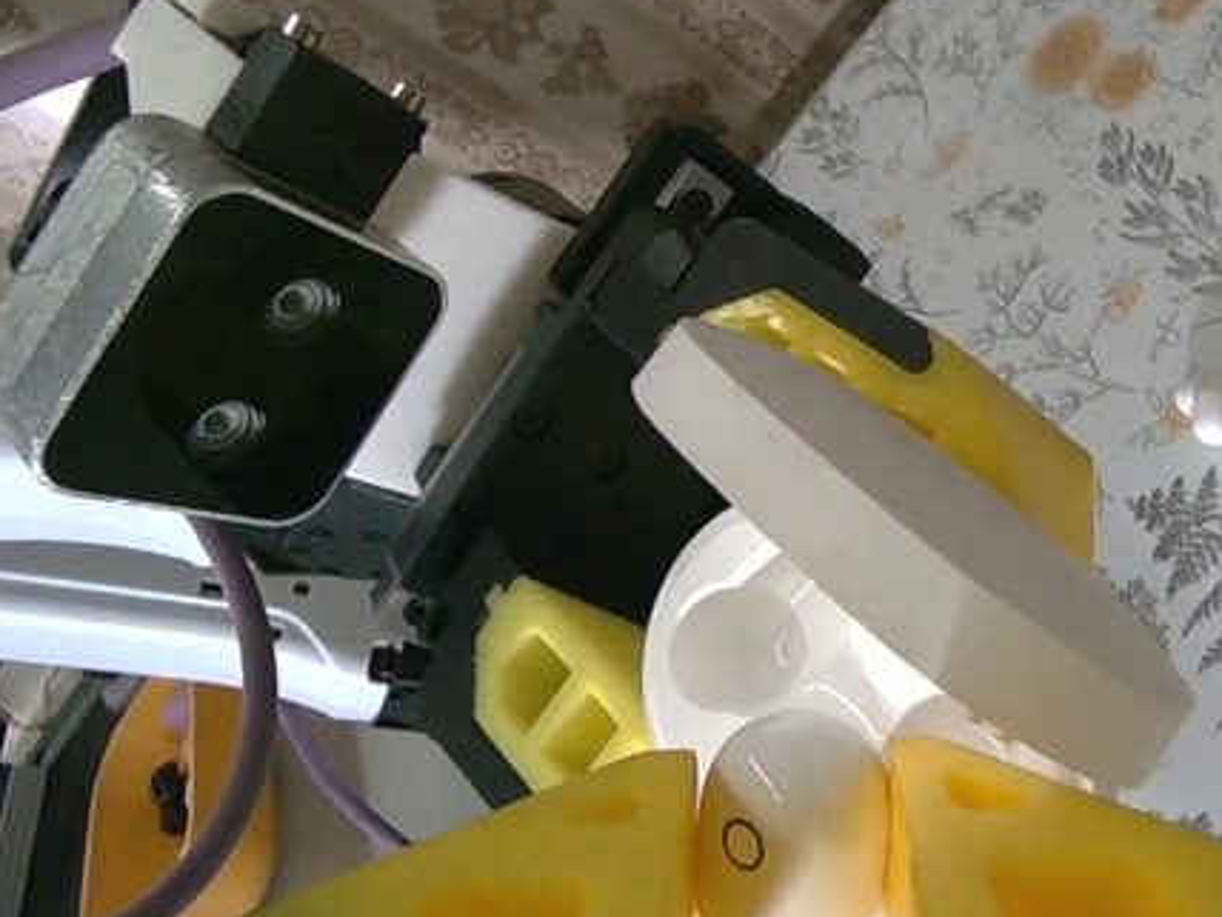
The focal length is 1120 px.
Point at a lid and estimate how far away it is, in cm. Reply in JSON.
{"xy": [917, 547], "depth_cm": 7.9}
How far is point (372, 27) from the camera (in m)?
0.617
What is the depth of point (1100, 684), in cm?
7.9
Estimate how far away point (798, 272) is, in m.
0.146
